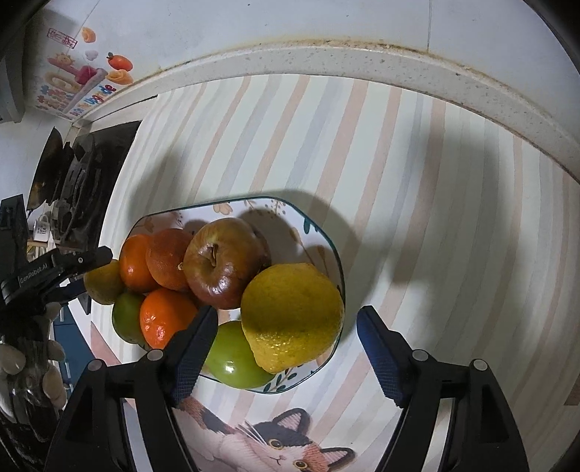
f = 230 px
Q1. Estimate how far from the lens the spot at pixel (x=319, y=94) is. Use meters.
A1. 0.199 m from the camera.

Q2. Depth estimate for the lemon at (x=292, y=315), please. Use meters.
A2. The depth is 0.105 m.

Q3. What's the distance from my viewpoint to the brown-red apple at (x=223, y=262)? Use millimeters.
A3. Roughly 134 mm from the viewpoint.

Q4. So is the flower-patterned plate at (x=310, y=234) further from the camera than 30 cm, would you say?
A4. No

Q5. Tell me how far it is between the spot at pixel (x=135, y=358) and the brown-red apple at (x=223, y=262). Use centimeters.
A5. Around 26.4 cm.

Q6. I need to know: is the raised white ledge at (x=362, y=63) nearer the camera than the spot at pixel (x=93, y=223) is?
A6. Yes

